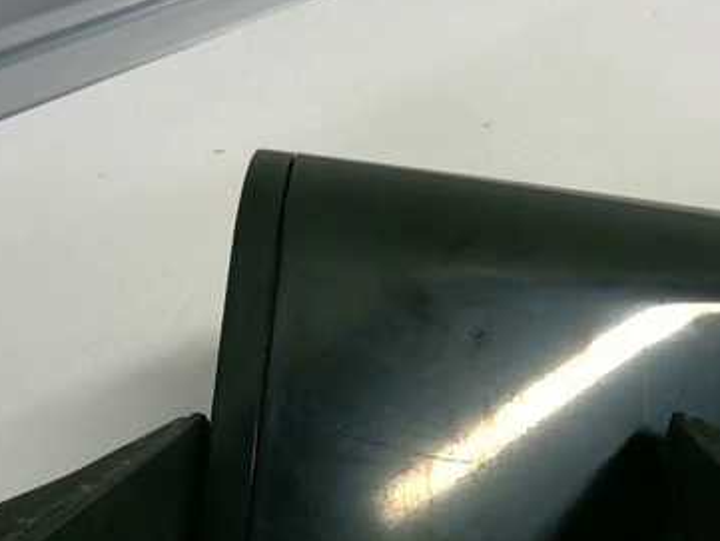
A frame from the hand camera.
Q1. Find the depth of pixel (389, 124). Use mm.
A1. Pixel (389, 124) appears at a camera distance of 351 millimeters.

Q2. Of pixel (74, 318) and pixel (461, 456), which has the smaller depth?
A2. Comparing pixel (74, 318) and pixel (461, 456), the smaller distance from the camera belongs to pixel (461, 456).

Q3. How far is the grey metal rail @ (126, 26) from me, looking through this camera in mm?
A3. The grey metal rail @ (126, 26) appears at a camera distance of 358 millimeters.

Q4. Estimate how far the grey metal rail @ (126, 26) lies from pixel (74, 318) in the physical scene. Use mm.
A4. The distance separating pixel (74, 318) and the grey metal rail @ (126, 26) is roughly 129 millimeters.

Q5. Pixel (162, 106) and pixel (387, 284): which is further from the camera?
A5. Checking pixel (162, 106) against pixel (387, 284), the farther from the camera turns out to be pixel (162, 106).

